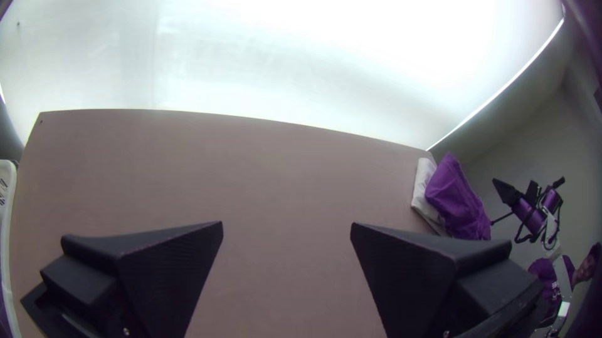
I need to know which is nearer the camera, point (346, 322) or point (433, 98).
point (346, 322)
How far is point (301, 87) from where the picture was taken?
20.4 inches
How far off is point (387, 169) from whoever took this picture?
20.8 inches
